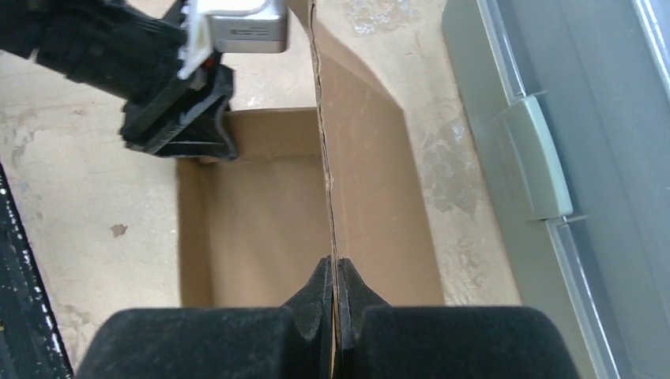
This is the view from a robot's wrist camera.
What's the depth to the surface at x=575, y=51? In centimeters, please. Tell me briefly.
The z-distance from the camera to the surface at x=575, y=51 is 22.8 cm.
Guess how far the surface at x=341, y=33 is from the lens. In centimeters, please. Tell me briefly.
The range from the camera to the surface at x=341, y=33 is 38.9 cm.
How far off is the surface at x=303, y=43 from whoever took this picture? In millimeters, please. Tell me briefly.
The surface at x=303, y=43 sits 386 mm from the camera.
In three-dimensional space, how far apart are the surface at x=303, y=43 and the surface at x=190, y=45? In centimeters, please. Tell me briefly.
Measured in 3D, the distance from the surface at x=303, y=43 to the surface at x=190, y=45 is 20.5 cm.
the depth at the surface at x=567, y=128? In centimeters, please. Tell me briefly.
The surface at x=567, y=128 sits 24.5 cm from the camera.
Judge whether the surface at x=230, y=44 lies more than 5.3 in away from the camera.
Yes.
